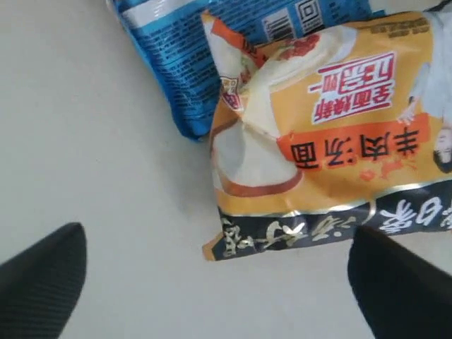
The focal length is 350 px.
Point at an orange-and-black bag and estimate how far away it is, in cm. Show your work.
Location: (332, 127)
Opposite edges: (326, 28), (328, 243)
Size in the image = √((328 - 326)² + (243 - 28)²) = 215 px
Real size ≈ 11.4 cm
Distance = focal length · real size / size in the image = 350 · 11.4 / 215 = 18.6 cm
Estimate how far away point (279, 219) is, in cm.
18.0
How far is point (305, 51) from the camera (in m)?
0.170
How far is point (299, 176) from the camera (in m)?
0.173
